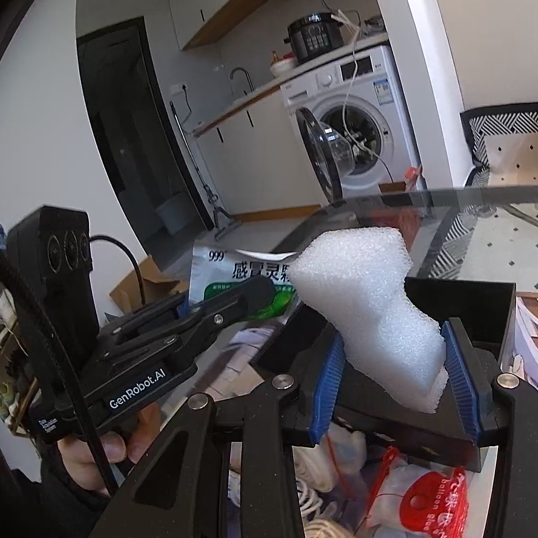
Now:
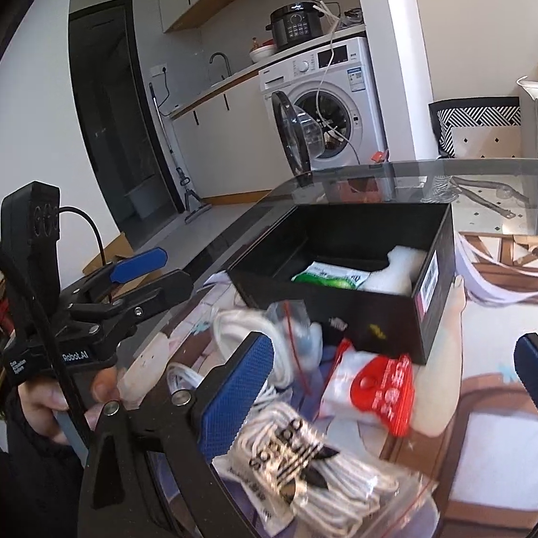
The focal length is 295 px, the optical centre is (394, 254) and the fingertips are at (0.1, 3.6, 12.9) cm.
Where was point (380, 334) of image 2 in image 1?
[432, 453]
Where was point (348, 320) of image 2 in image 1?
[396, 437]
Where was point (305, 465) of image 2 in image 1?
out of view
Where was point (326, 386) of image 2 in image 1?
[372, 501]
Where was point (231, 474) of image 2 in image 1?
out of view
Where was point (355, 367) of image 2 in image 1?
[404, 482]
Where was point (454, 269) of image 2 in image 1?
[513, 349]
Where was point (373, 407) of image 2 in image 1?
[424, 529]
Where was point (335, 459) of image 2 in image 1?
out of view
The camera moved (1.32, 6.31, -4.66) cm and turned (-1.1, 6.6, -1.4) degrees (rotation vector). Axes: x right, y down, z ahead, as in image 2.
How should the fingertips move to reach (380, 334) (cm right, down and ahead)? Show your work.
In image 1: (432, 453)
Lens distortion: too large to triangulate
Depth: about 19.9 cm
Right of the camera: about -1.0 cm
Down from the camera: about 5.6 cm
Offset = (right, down, depth) - fingertips = (-1.0, 5.6, 19.9) - (0.1, 3.6, 12.9) = (-1.1, 2.0, 7.0) cm
Between the fingers? no
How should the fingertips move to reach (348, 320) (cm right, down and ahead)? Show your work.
In image 1: (396, 437)
Lens distortion: too large to triangulate
Depth: about 20.2 cm
Right of the camera: about -3.2 cm
Down from the camera: about 4.7 cm
Offset = (right, down, depth) - fingertips = (-3.2, 4.7, 20.2) - (0.1, 3.6, 12.9) = (-3.3, 1.1, 7.3) cm
Between the fingers? no
